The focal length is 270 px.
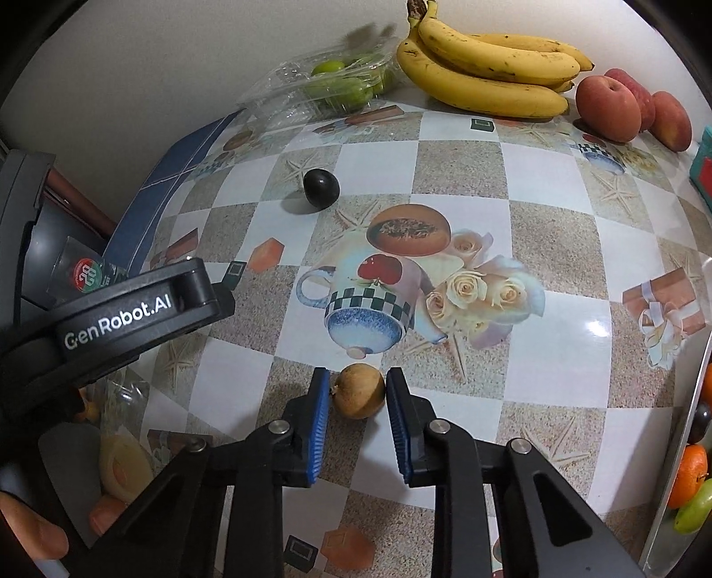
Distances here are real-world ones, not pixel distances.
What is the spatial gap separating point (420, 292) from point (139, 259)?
35.5 centimetres

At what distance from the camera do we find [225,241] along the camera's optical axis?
217 millimetres

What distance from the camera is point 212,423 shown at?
0.518 ft

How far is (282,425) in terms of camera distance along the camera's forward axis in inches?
3.10

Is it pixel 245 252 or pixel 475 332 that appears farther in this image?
pixel 245 252

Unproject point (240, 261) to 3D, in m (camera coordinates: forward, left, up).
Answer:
(0.201, 0.091, 0.035)

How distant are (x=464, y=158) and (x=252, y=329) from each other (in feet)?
0.644

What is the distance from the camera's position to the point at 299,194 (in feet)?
0.679

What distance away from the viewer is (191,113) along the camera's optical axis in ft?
1.233

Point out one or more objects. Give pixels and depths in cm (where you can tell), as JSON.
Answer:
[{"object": "small brown round fruit", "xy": [358, 390], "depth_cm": 11.5}, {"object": "clear plastic box", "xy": [329, 85]}, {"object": "teal box", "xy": [703, 165]}]

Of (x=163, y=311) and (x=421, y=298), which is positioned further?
(x=421, y=298)

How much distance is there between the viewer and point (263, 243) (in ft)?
0.657

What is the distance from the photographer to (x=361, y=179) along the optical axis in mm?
191

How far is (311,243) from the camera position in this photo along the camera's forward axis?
18.4 centimetres

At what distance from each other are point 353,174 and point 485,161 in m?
0.102

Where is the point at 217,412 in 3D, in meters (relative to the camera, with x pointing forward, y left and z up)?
(0.160, 0.094, -0.073)

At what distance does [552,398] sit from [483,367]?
42 millimetres

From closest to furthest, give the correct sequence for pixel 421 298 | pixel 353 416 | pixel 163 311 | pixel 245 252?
pixel 163 311
pixel 353 416
pixel 421 298
pixel 245 252
